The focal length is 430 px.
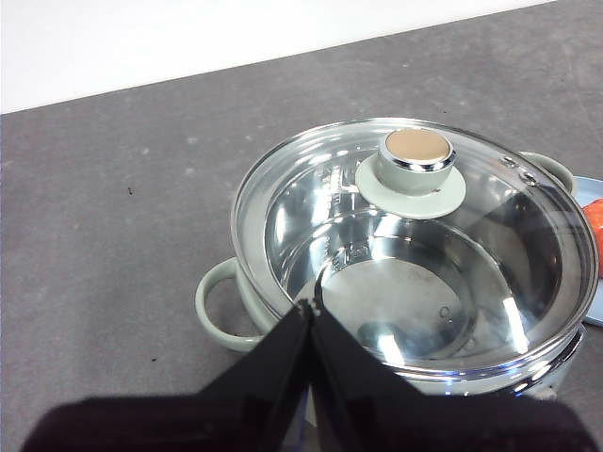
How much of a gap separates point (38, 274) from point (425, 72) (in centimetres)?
62.6

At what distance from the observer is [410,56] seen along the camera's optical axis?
2.504ft

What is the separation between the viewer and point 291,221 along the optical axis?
336 millimetres

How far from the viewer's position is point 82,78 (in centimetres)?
68.0

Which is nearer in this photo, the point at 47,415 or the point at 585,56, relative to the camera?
the point at 47,415

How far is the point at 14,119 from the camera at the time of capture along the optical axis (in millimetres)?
659

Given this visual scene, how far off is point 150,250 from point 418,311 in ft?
0.95

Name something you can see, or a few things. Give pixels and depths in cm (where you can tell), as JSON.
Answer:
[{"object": "knob", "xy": [415, 160], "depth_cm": 24.9}, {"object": "glass lid", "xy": [415, 255]}]

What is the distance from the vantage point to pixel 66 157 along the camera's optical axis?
1.925ft

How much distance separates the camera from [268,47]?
768 millimetres

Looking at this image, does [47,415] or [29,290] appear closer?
[47,415]

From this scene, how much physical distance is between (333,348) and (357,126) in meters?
0.30

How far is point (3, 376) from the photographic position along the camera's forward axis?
36.6 cm

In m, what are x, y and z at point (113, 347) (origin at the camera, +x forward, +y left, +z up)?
(0.383, 0.173, -0.107)

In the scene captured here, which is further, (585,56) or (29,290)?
(585,56)

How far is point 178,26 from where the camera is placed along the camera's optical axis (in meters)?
0.69

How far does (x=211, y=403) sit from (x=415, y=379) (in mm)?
168

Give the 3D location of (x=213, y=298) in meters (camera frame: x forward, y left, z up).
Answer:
(0.416, 0.092, -0.070)
